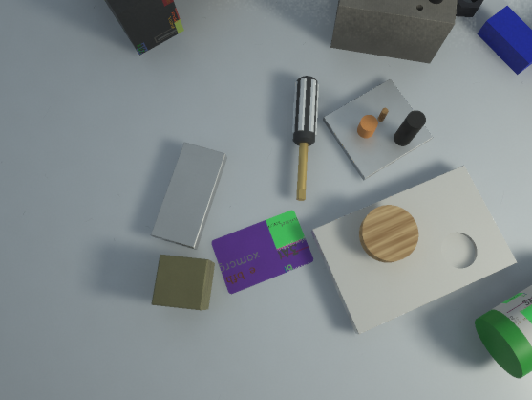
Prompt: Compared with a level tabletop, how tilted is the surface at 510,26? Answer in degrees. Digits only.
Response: 0

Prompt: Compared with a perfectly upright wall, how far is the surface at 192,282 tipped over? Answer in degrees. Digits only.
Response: 90

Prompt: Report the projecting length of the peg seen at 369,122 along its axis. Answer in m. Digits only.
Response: 0.020

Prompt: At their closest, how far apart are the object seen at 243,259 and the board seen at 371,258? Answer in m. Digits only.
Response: 0.007

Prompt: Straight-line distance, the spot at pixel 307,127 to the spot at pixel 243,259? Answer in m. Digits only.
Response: 0.141

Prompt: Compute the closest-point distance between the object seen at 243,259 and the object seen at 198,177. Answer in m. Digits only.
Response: 0.011

